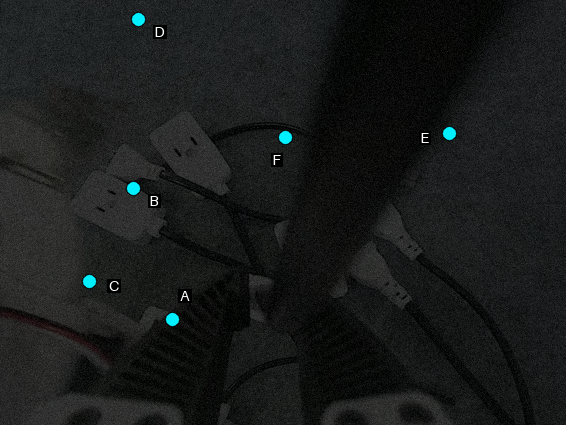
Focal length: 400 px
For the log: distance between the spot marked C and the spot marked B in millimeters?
62
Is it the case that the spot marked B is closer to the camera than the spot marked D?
Yes.
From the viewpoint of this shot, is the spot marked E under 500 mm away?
Yes.
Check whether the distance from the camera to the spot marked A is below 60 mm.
No.
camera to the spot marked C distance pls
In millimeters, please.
243
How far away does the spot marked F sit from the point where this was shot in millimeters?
273
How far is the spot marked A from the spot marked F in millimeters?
192
